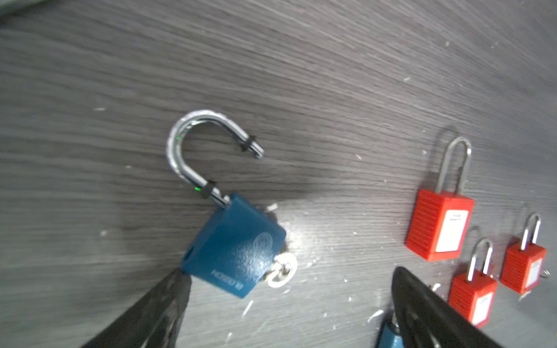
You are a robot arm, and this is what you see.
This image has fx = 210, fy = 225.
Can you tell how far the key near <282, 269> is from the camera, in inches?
roughly 4.9 in
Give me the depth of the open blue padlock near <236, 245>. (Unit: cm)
roughly 9.5 cm
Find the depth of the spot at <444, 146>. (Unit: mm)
roughly 156 mm
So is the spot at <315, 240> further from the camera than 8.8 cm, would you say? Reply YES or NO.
YES
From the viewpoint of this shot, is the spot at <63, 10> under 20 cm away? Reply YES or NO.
YES
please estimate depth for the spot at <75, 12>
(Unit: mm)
roughly 71 mm
